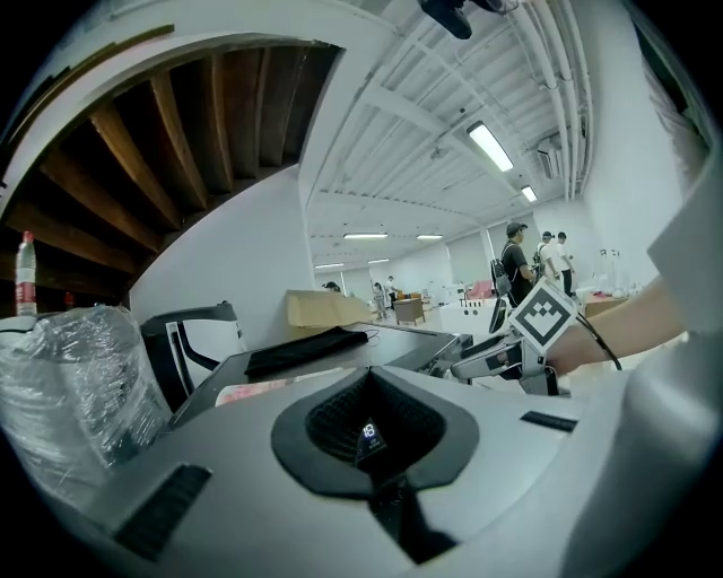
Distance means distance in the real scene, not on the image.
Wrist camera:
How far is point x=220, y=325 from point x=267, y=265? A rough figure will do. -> 0.73 meters
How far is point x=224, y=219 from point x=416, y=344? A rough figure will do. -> 1.72 meters
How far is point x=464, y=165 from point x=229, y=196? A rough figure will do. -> 3.05 meters
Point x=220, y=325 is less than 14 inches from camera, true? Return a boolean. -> False
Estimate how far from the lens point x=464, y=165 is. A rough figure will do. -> 2.05 meters
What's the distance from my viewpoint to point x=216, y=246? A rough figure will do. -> 1.15 meters
